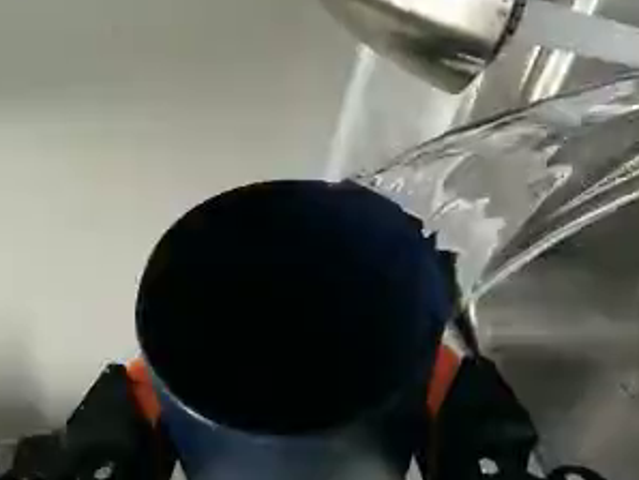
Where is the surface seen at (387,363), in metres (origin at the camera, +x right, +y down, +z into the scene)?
(0.021, 0.038, 0.159)

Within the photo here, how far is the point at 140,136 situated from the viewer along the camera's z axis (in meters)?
0.472

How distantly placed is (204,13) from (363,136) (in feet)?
0.582

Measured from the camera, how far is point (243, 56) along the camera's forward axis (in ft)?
1.487

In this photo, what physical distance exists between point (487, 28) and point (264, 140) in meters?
0.376

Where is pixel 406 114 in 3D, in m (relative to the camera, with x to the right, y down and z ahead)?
(0.081, -0.117, 0.488)

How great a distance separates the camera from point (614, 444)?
0.380 m

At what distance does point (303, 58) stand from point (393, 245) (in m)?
0.372

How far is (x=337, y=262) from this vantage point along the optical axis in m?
0.148

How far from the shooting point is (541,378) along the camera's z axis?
0.413m

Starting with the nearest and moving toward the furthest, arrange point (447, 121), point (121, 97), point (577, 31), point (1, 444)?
point (577, 31) < point (121, 97) < point (447, 121) < point (1, 444)

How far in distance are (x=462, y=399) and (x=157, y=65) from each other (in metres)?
0.404

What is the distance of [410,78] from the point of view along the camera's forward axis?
1.542ft

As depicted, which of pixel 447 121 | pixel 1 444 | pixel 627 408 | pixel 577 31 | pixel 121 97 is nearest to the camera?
pixel 577 31

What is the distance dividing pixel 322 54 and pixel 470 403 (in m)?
0.399

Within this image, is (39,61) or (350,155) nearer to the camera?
(39,61)

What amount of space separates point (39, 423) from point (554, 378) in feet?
2.045

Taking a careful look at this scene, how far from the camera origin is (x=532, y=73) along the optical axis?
0.377 meters

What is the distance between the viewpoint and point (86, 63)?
426 mm

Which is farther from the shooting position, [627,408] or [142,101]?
[142,101]

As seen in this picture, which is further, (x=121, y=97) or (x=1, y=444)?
(x=1, y=444)

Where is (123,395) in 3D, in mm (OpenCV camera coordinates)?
(-51, 40, 129)

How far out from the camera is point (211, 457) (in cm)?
10.4
